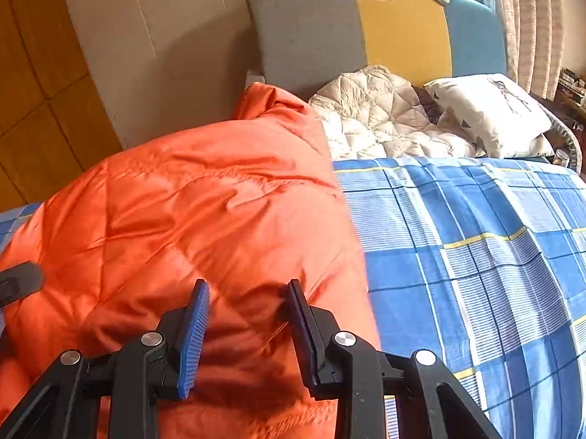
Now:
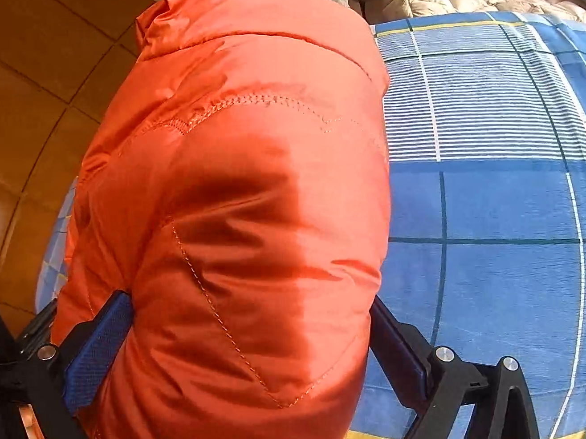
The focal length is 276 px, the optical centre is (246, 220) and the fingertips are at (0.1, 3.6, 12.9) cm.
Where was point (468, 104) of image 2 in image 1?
[357, 223]
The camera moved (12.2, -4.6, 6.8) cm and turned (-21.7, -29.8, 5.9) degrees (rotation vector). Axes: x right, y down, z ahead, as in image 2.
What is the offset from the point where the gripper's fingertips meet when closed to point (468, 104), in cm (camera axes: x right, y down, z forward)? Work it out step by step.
In image 1: (357, 223)
Lens distortion: too large to triangulate
Depth ≈ 12.1 cm
Right of the camera ≈ 14.2 cm
Down from the camera ≈ -7.4 cm
Offset = (right, down, depth) - fingertips = (14.2, -7.4, 12.1) - (0.1, 3.6, 12.9) = (14.1, -11.0, -0.8) cm
Between the fingers? no
